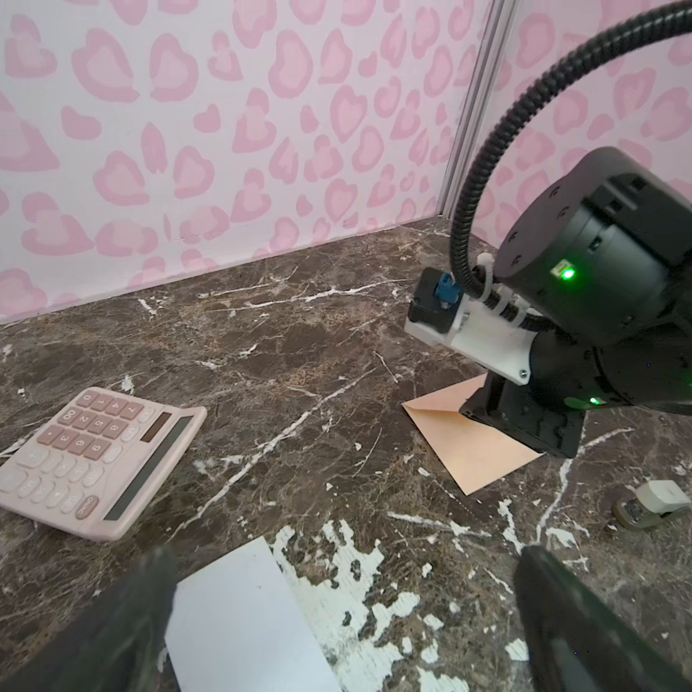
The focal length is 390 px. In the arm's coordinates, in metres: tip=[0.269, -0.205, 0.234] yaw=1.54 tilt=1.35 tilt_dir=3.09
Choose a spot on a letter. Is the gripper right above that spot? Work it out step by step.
Letter: pixel (241, 624)
Going straight down, the gripper lands: below the image
Offset right in the image: about -0.041 m
Offset up in the image: about 0.054 m
Image right, in the arm's axes = (cos(yaw), sin(yaw)) = (cos(1.54), sin(1.54)) = (0.031, 1.000)
Image up, in the arm's axes = (-sin(yaw), cos(yaw)) = (-1.000, 0.031)
Move = offset right * image right + offset up * image up = -0.041 * (0.031, 1.000) + 0.054 * (-1.000, 0.031) = (-0.055, -0.039) m
Target = tip + move = (0.269, -0.205) + (-0.055, -0.039) = (0.214, -0.244) m
Length of the move = sqrt((-0.055)^2 + (-0.039)^2) = 0.067 m
Lined up (within 0.02 m)? 0.067 >= 0.02, so no
